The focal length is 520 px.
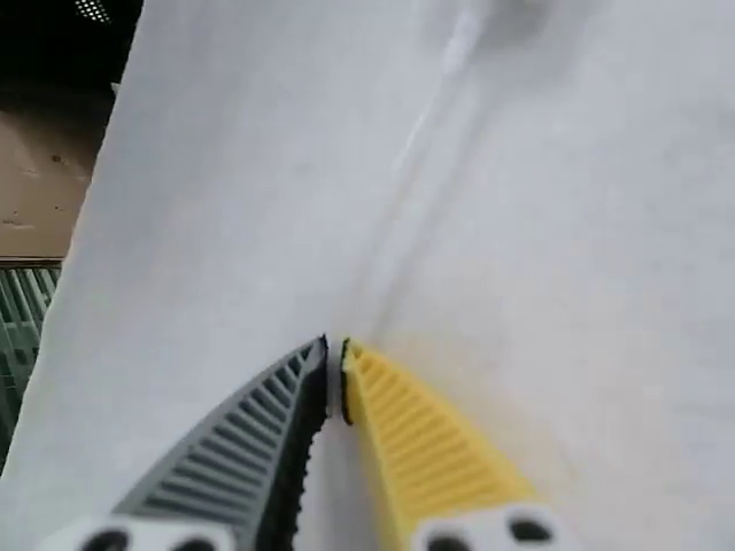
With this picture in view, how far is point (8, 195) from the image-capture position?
2.448 feet

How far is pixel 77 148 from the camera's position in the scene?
3.063 feet
